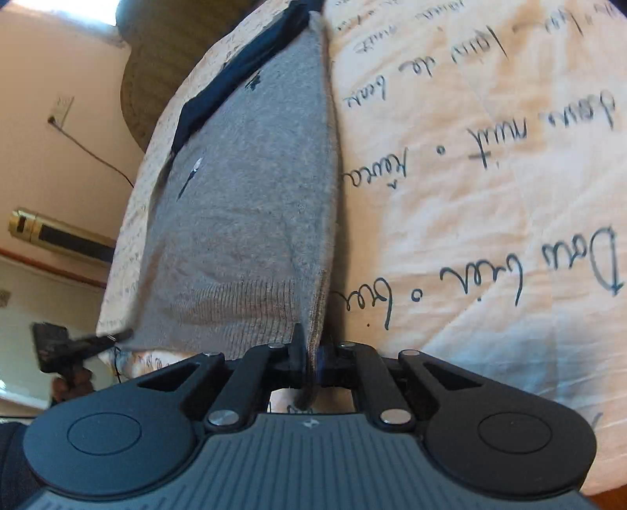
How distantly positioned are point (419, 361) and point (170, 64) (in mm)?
1366

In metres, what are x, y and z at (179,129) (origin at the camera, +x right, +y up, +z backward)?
(-0.267, 0.271, -0.512)

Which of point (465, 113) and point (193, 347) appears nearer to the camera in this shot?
point (465, 113)

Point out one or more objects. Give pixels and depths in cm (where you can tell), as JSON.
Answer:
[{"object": "dark headboard", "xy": [149, 86], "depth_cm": 94.0}, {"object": "gold tube", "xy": [55, 235]}]

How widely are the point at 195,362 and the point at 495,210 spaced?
126mm

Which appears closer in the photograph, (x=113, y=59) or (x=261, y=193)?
(x=261, y=193)

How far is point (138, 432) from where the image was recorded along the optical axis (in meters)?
0.05

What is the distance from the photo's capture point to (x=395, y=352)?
0.409ft

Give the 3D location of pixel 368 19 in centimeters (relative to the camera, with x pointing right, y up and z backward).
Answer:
(5.3, 22.4, -19.7)

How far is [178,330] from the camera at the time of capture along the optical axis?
241 mm

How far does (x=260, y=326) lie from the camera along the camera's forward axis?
16.6 centimetres

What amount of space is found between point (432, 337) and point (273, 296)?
89 mm

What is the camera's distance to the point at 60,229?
0.87m

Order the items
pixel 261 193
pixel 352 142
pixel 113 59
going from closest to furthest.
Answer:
pixel 352 142 < pixel 261 193 < pixel 113 59

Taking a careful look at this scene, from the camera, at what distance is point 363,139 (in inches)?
6.39

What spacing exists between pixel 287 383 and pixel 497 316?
0.08m

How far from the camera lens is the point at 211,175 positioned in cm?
31.3

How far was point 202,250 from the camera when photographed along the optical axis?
0.867ft
